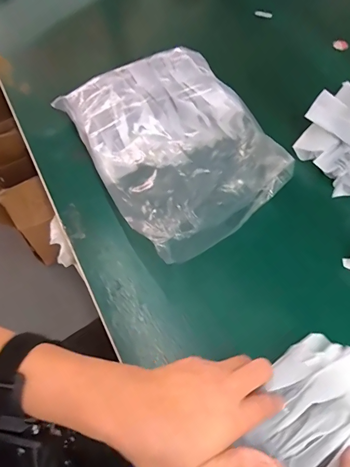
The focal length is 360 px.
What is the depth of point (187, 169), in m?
0.397
